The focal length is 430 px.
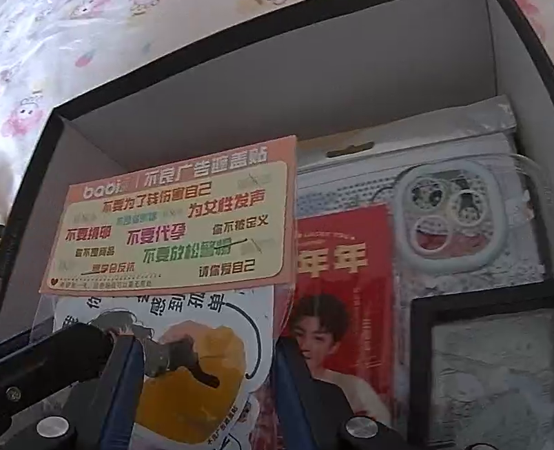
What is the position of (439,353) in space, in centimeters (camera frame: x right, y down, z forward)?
(6.0, 4.5, 14.0)

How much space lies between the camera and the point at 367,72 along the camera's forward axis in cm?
22.9

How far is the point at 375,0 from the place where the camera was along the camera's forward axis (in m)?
0.189

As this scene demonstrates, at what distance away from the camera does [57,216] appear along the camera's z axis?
0.870ft

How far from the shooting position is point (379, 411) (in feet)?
0.516

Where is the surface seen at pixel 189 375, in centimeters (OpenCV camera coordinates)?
(-2.6, 4.6, 12.3)

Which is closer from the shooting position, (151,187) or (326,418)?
(326,418)

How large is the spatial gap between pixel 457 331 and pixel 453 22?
0.156m

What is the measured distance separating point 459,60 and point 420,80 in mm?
27

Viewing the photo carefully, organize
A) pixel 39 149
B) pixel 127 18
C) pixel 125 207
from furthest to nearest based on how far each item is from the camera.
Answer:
pixel 127 18, pixel 39 149, pixel 125 207

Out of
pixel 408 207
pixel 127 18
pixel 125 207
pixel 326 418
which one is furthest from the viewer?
pixel 127 18

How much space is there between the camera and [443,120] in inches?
8.64

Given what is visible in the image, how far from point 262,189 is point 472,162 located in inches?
4.13

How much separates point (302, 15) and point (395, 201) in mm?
105

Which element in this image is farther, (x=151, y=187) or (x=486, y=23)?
(x=486, y=23)

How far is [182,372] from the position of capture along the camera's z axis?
0.124 meters

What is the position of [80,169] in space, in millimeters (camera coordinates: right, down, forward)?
(-144, -42, 289)

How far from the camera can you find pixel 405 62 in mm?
220

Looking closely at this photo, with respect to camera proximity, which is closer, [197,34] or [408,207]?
[408,207]

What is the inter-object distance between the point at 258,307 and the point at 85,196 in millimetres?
95

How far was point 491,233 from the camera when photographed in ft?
0.530

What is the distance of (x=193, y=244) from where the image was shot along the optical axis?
14.0 centimetres

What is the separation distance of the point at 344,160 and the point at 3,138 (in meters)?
0.478
